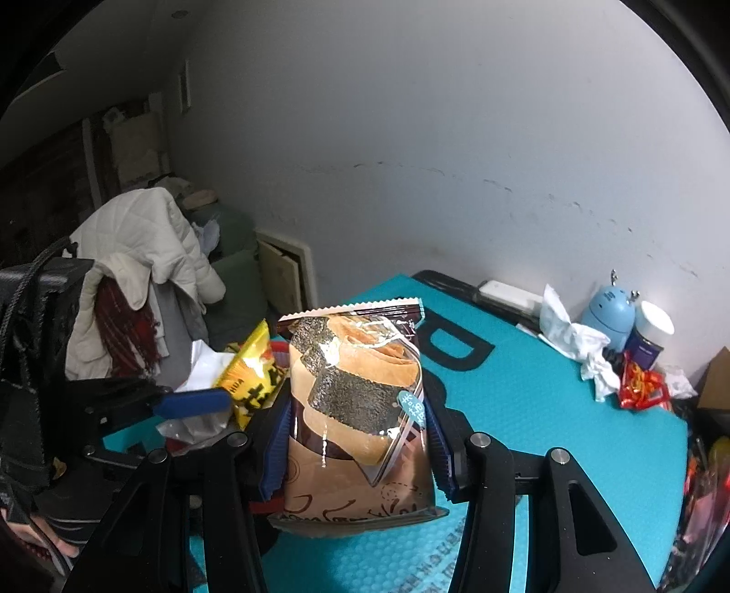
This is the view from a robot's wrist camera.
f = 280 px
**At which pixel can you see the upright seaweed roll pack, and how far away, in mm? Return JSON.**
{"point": [361, 402], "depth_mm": 101}

